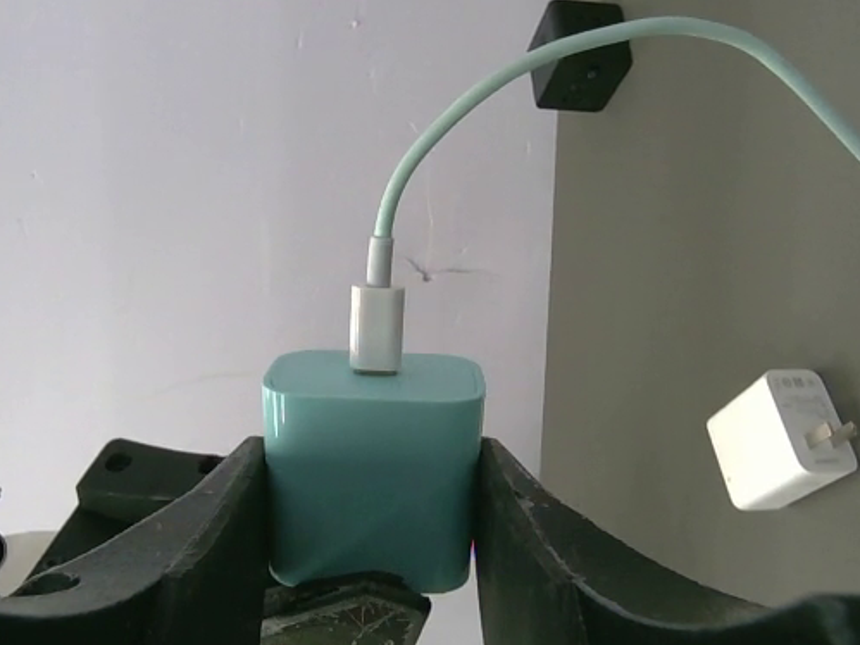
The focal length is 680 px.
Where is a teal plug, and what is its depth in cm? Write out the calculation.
Position in the image: (373, 456)
Edge pixels: (267, 467), (474, 475)
Span in pixels = √((474 − 267)² + (475 − 467)²) = 207 px
Physical span ≈ 3.9 cm
Depth = focal length × physical span ÷ span in pixels = 680 × 3.9 ÷ 207 = 12.8 cm
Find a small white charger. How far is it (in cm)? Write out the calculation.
Position in the image: (779, 438)
Edge pixels: (721, 466), (835, 409)
Span in pixels = √((835 − 721)² + (466 − 409)²) = 127 px
Physical span ≈ 6.1 cm
Depth = focal length × physical span ÷ span in pixels = 680 × 6.1 ÷ 127 = 32.7 cm
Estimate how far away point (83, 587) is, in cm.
7.1
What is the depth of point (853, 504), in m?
0.314
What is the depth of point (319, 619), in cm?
13.2
